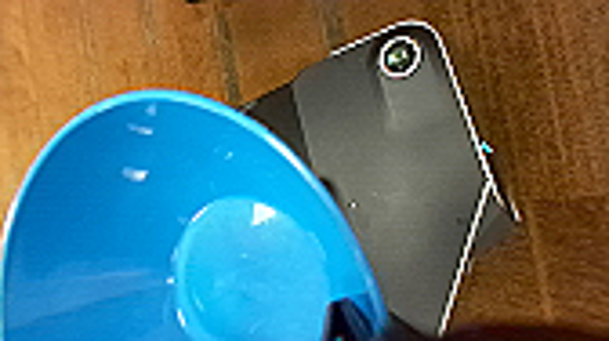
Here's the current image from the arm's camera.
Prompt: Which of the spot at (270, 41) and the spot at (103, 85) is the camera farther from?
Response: The spot at (103, 85)

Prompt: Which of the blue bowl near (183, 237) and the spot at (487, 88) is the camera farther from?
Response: The spot at (487, 88)

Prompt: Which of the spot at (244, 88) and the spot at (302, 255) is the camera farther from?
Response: The spot at (244, 88)

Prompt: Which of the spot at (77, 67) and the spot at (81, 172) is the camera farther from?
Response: The spot at (77, 67)

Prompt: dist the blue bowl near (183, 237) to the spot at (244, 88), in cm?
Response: ~78.1 cm

